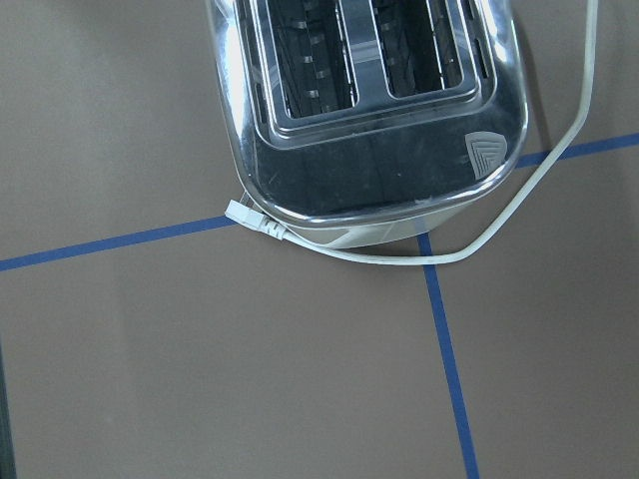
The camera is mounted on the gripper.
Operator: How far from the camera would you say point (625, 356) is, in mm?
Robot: 378 mm
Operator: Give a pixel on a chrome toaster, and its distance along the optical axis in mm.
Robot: (369, 111), 226 mm
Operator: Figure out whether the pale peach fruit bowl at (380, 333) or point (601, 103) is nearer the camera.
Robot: Not visible
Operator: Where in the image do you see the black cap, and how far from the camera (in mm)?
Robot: No black cap visible
